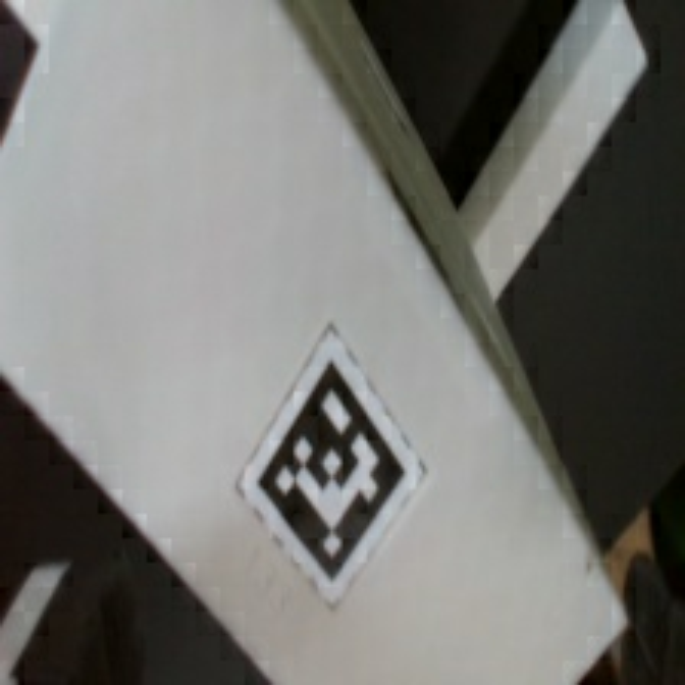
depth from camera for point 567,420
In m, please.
Approximately 0.285 metres.
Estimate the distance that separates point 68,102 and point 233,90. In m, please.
Approximately 0.024 metres.
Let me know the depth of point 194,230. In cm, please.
Approximately 7.6 centimetres.
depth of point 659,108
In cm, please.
Approximately 24.2 centimetres.
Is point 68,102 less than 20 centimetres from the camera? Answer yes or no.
Yes.
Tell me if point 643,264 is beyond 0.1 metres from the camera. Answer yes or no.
Yes.
